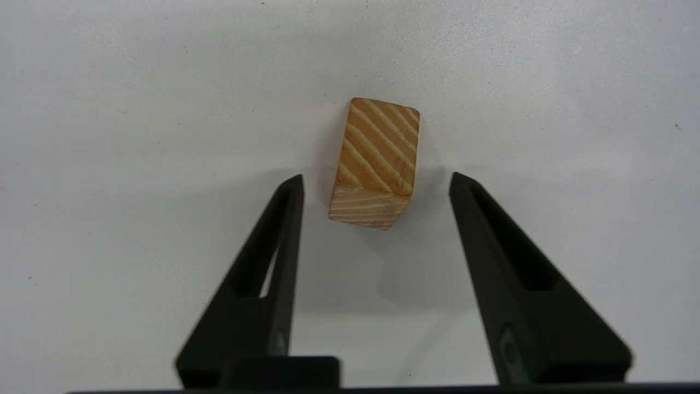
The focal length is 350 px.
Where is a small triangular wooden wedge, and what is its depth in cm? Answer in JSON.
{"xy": [376, 158], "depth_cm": 11.6}
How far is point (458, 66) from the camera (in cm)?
12.1
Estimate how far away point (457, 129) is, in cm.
12.9
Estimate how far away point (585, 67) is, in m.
0.121
